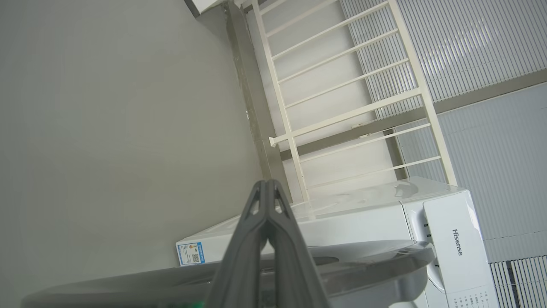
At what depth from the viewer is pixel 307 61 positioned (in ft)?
4.025

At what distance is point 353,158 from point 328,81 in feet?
1.558

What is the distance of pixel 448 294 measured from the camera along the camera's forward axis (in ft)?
1.176

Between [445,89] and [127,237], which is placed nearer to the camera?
[127,237]

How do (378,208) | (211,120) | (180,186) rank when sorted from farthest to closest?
(211,120)
(180,186)
(378,208)

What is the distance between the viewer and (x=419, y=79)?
1.021 metres

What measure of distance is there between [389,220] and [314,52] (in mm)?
1067

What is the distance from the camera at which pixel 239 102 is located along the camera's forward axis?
1.283 meters

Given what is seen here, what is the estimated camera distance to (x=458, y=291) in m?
0.355

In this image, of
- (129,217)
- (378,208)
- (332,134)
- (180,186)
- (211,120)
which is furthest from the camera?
(332,134)

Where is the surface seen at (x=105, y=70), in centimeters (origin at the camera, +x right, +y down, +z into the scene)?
(-49.4, -22.9, 60.1)

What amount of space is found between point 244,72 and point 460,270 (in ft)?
4.009

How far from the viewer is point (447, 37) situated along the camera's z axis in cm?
108.9

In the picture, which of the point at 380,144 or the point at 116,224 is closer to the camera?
the point at 116,224

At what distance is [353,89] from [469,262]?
976 mm

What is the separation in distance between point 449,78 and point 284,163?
1.039 meters

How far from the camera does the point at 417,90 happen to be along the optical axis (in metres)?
1.030

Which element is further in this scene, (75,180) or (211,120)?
(211,120)

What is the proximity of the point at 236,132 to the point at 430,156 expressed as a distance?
41.41 inches

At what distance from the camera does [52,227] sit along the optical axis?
1.342ft

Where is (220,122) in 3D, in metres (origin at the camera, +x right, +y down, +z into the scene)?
(-0.259, -0.127, 1.046)

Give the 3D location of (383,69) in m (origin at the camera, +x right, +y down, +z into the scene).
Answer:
(0.594, -0.419, 1.107)

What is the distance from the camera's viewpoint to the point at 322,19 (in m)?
1.202
